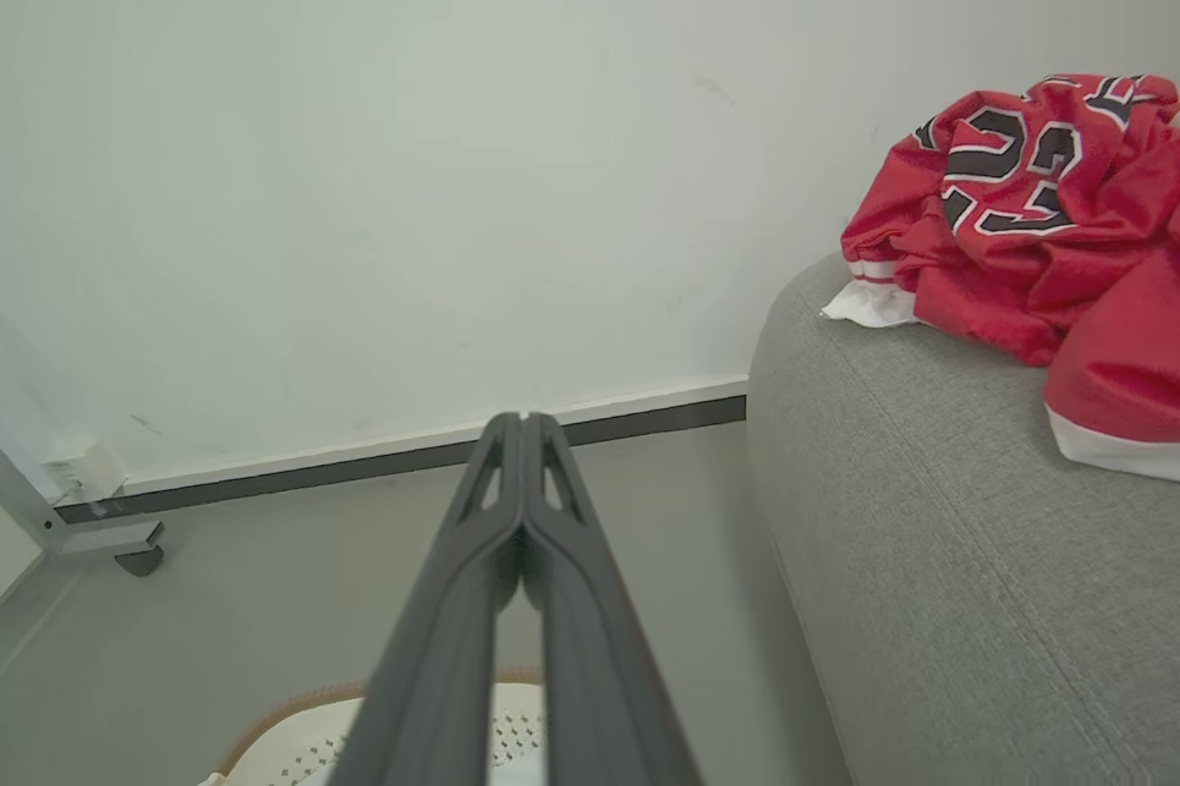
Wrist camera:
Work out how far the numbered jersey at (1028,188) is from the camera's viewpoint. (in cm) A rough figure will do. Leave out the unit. 29
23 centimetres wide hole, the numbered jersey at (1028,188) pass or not Yes.
